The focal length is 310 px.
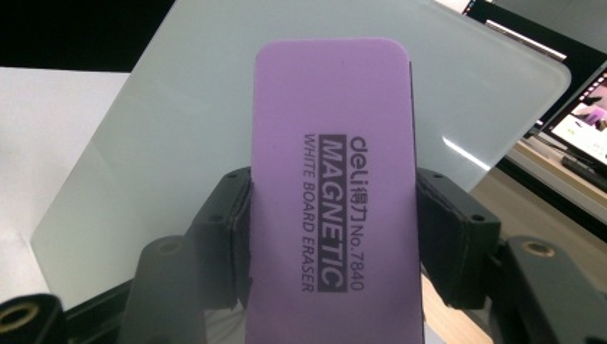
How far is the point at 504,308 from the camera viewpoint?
0.211 feet

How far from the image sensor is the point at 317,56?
0.304 feet

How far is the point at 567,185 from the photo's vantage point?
1020mm

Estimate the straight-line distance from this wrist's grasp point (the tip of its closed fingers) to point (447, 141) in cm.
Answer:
5.8

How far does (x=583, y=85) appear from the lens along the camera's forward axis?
1.402 m

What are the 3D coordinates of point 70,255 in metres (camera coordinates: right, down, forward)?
(-0.171, 0.062, 0.227)

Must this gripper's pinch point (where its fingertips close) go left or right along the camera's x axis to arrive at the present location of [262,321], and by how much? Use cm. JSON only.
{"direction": "left", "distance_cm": 2.0}

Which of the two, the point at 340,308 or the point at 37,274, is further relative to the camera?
the point at 37,274

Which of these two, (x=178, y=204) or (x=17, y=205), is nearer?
(x=178, y=204)

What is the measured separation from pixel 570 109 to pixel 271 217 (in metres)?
1.990

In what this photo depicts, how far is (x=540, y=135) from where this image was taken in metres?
1.570

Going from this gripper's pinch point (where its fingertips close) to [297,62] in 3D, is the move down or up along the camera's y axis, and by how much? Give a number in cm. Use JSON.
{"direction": "up", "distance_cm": 3.9}

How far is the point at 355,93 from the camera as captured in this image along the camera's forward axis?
9.0 cm

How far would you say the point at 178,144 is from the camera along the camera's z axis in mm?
193

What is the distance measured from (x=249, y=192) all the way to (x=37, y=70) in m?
0.516

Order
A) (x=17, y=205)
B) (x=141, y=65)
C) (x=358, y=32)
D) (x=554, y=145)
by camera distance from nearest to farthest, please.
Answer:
(x=358, y=32) → (x=141, y=65) → (x=17, y=205) → (x=554, y=145)

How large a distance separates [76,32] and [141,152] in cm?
57.8

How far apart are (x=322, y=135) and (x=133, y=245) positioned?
0.167 metres

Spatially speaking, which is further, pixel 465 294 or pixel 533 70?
pixel 533 70

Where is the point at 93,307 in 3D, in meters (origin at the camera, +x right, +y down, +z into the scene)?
(-0.042, 0.027, 0.062)

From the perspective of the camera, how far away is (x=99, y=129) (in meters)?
0.232

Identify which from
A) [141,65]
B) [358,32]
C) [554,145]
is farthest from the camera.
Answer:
[554,145]

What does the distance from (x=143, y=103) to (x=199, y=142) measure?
2.45 inches

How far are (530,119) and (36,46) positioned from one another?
76.3 centimetres

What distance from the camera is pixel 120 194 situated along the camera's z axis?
8.25 inches

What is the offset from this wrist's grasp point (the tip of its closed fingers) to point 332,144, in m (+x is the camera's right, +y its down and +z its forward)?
(0.000, -0.014, -0.023)

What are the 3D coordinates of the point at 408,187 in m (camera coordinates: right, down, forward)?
(0.030, 0.004, 0.087)
